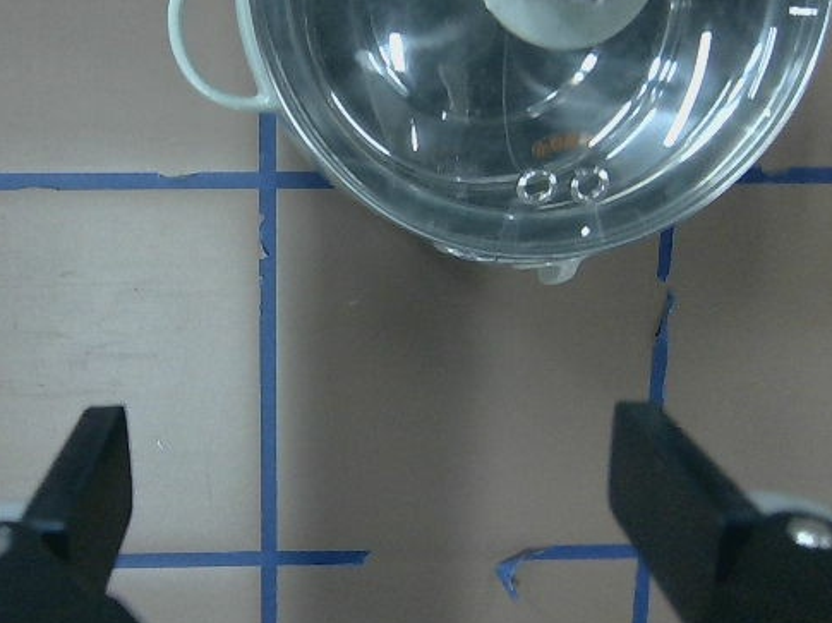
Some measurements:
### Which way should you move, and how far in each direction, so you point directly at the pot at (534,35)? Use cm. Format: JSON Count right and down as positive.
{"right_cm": 6.4, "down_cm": -8.0}

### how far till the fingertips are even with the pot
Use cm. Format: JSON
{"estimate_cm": 14.5}

